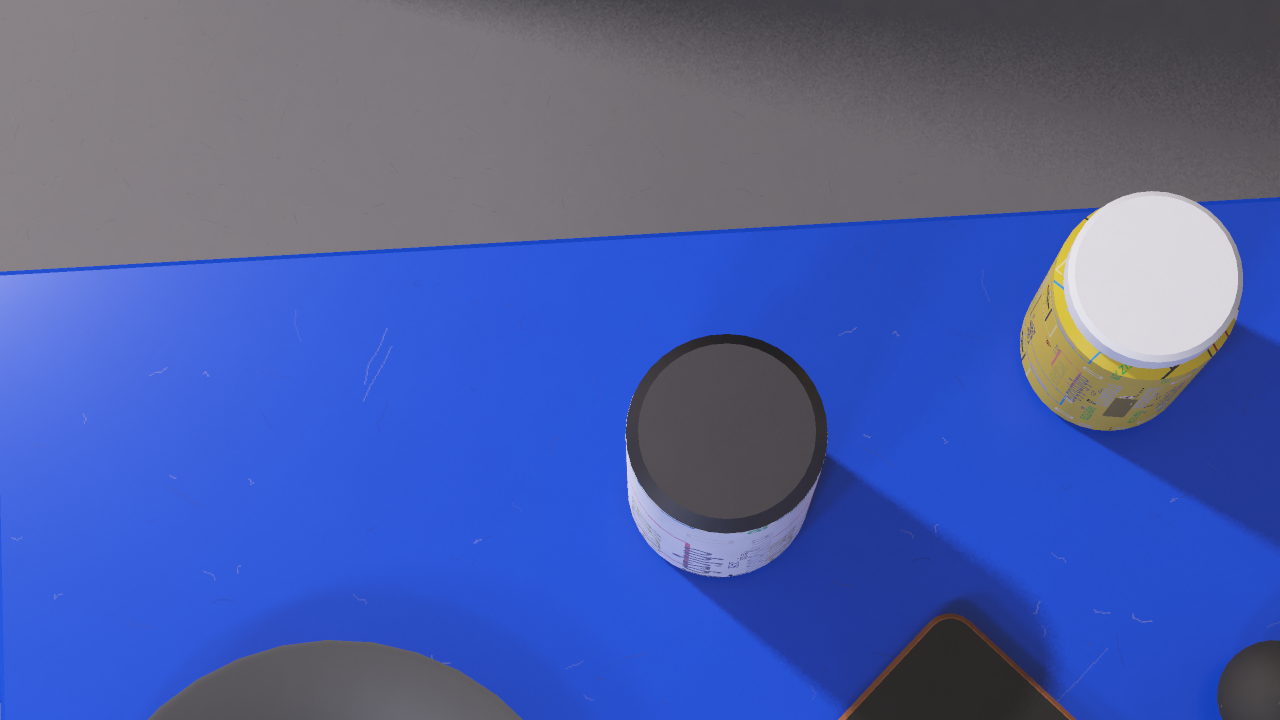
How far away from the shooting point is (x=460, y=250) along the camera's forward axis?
1187 mm

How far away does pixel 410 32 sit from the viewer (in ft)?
6.125

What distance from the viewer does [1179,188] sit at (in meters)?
1.848

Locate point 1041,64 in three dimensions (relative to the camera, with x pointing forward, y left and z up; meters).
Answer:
(1.862, -0.232, 0.170)

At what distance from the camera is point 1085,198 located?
72.72 inches

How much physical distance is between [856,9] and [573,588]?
77.6 cm

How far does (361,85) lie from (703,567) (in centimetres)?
78.2

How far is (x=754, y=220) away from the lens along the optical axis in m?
1.845

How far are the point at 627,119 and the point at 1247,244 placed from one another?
2.344ft

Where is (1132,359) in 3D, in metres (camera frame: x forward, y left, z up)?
(1.056, -0.161, 0.000)

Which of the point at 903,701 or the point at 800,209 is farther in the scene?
the point at 800,209

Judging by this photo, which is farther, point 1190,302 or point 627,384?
point 627,384

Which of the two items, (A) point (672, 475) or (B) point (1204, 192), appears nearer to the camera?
(A) point (672, 475)

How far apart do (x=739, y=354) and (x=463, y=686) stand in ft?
0.557

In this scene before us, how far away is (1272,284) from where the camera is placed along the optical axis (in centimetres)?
118.4

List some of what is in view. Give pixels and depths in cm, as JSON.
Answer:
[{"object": "jar", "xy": [1131, 310], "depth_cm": 105.5}]

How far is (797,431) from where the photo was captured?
3.446ft

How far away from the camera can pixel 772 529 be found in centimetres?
106.7
